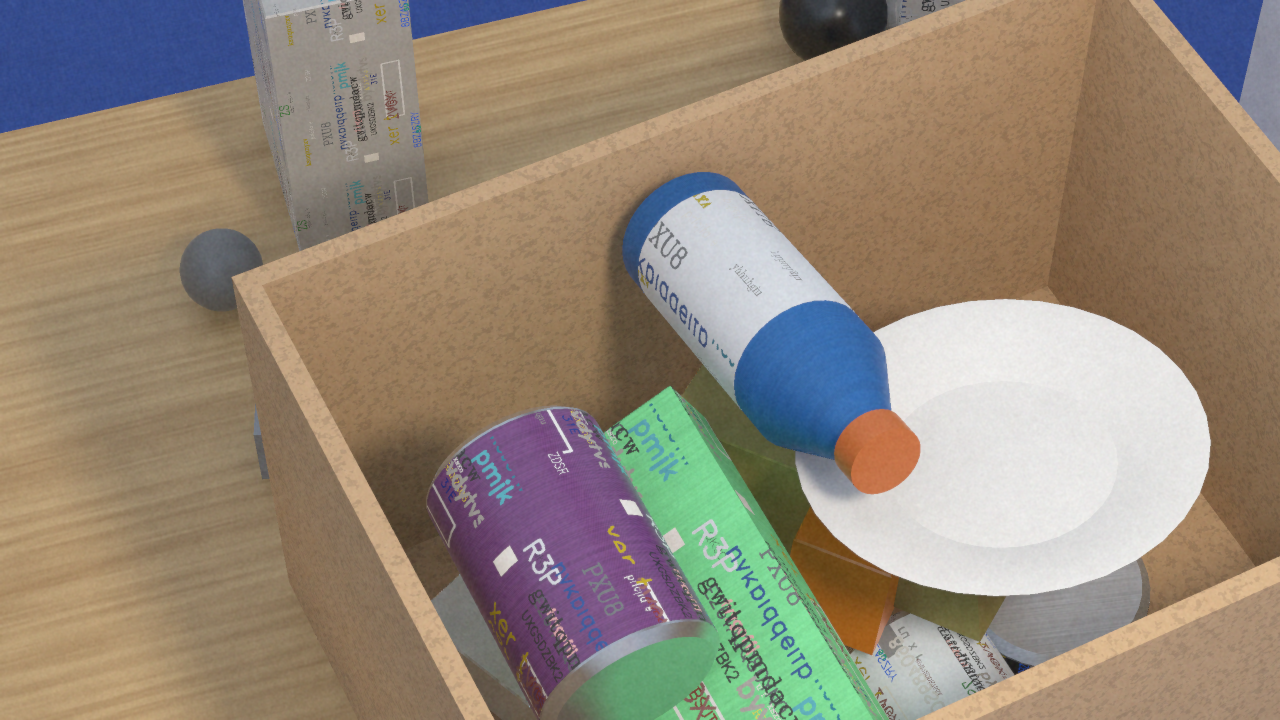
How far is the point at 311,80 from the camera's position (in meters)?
1.325

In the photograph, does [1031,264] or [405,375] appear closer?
[405,375]

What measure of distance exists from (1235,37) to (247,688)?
1558 mm

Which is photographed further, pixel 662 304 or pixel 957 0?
pixel 957 0

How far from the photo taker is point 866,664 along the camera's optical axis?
1210 millimetres

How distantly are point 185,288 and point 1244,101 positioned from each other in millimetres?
716

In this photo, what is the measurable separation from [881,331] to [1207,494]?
0.731 feet

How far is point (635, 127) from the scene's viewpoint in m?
1.183

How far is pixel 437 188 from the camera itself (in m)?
1.453

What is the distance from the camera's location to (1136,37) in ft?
4.036

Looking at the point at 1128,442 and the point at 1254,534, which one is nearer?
the point at 1128,442

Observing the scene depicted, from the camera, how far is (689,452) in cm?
114.7

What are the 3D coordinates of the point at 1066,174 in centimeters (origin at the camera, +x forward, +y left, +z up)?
(134.3, -19.6, 8.5)

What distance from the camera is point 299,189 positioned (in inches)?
54.34

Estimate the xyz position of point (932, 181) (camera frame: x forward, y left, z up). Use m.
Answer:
(1.297, -0.130, 0.079)

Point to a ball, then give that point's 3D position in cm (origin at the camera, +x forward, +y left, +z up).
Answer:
(216, 267), at (137.7, 19.9, 4.4)

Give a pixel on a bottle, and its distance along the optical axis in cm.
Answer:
[769,328], 112.0 cm

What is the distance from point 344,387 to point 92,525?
0.619 ft

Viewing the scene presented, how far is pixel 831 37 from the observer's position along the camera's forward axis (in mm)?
1461
